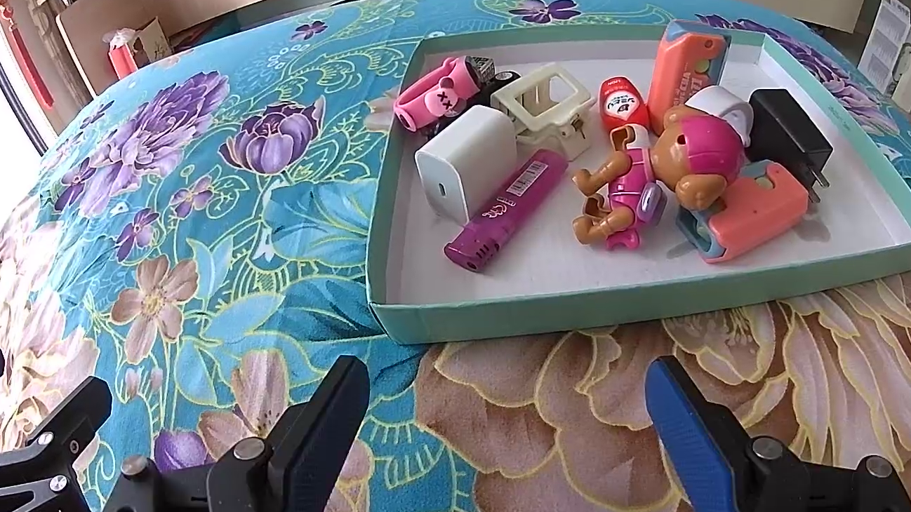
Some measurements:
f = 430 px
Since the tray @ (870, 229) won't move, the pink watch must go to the right in the image to meet it.
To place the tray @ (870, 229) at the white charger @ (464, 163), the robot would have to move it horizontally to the left in the image.
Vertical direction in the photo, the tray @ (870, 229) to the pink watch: up.
